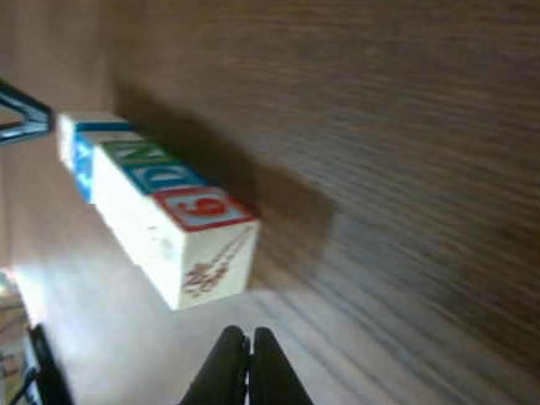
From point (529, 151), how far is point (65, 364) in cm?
49.6

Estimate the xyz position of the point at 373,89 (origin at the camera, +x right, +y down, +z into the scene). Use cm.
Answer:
(2.5, -2.8, 10.0)

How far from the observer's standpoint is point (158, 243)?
0.14 m

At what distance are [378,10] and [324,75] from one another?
21 mm

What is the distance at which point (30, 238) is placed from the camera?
0.54m

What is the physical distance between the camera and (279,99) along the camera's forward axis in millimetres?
126

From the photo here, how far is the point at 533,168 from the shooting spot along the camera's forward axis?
7.6cm

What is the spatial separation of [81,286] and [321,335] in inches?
11.26

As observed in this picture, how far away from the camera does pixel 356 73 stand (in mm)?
103

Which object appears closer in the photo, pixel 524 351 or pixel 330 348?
pixel 524 351

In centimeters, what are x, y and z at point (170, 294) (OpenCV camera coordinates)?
(-3.4, 3.1, 13.5)

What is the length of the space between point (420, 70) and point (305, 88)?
3.5cm

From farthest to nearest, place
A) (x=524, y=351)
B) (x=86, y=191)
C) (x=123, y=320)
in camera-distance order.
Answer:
(x=123, y=320)
(x=86, y=191)
(x=524, y=351)

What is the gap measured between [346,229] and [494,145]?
0.139 ft

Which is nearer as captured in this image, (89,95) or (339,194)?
(339,194)

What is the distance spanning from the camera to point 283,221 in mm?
131

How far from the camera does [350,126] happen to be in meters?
0.11

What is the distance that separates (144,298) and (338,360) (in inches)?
5.77

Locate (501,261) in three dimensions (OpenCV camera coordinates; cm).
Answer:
(4.5, 1.2, 8.2)

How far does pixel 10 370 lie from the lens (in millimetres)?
1754

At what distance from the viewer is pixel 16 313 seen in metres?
2.02

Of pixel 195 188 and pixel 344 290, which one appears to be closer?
pixel 344 290

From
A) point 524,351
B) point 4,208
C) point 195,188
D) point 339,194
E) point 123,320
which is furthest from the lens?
point 4,208
